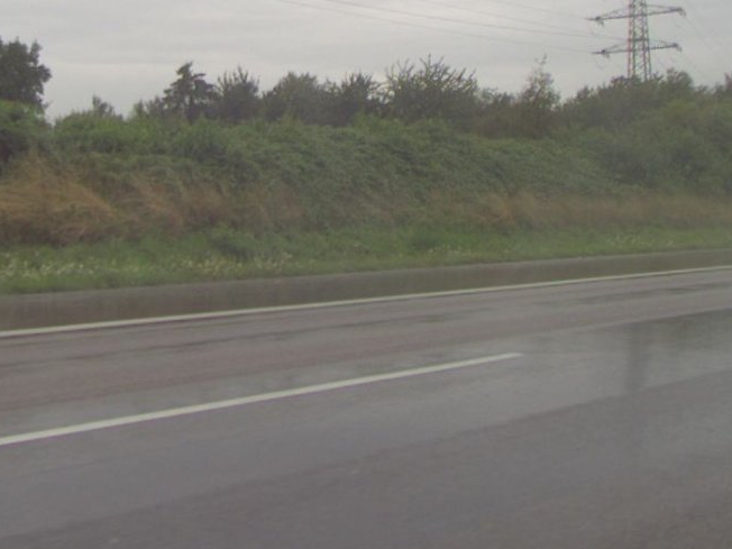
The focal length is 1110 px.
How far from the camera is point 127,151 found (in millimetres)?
23043

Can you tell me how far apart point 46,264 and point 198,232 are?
5.35 metres

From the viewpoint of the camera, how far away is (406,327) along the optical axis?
1131cm

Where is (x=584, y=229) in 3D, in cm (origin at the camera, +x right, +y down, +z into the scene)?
(569, -121, 3119)

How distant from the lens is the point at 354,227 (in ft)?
80.4

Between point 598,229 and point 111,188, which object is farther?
point 598,229

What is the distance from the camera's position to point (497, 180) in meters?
31.0

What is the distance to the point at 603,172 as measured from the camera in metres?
36.8

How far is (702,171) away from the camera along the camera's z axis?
42.4 metres

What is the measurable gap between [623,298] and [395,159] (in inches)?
556

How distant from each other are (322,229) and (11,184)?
7.22 meters

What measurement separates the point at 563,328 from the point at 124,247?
393 inches

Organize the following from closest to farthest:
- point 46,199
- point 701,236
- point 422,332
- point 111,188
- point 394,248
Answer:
1. point 422,332
2. point 46,199
3. point 111,188
4. point 394,248
5. point 701,236

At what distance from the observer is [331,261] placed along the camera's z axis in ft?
65.6

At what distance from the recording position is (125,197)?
20.9m

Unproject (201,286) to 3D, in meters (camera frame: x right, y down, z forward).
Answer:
(-2.62, 0.20, 17.63)

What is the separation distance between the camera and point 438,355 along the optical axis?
951 centimetres

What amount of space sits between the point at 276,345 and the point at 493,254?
13905mm

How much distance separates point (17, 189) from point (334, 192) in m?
7.82

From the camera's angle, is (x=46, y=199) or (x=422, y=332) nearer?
(x=422, y=332)

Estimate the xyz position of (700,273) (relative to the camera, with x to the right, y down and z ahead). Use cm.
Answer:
(535, -7, 1950)

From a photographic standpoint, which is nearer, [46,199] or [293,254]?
[46,199]

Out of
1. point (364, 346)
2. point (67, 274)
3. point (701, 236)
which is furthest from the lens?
point (701, 236)
